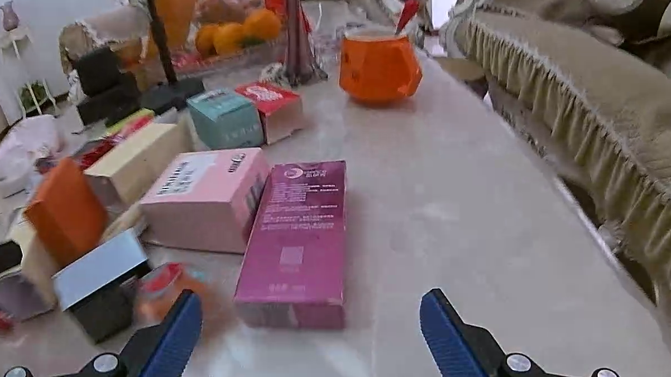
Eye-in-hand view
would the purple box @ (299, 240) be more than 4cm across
Yes
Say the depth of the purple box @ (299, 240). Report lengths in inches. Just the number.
7.6
